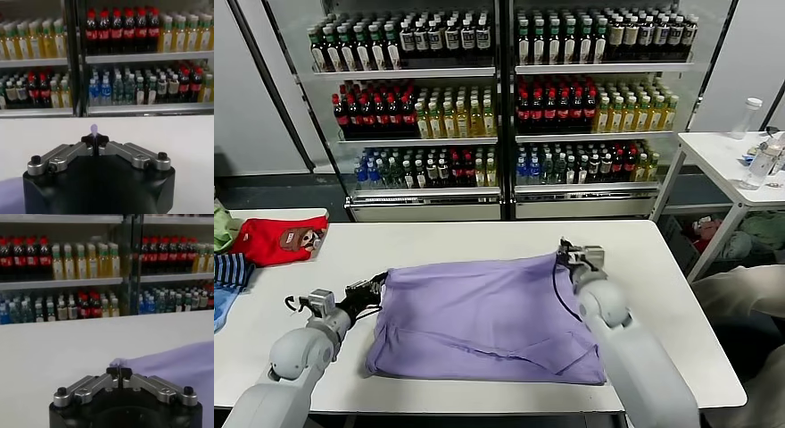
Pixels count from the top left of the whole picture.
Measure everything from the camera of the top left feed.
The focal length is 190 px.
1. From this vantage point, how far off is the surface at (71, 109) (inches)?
About 49.3 in.
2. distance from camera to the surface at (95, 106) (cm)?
It's about 128.1 cm away.
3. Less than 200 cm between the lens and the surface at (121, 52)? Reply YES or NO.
YES
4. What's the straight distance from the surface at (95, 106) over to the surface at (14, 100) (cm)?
approx 54.9 cm
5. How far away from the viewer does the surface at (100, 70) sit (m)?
The depth is 1.382 m.
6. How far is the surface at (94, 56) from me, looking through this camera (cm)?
The surface at (94, 56) sits about 112.3 cm away.
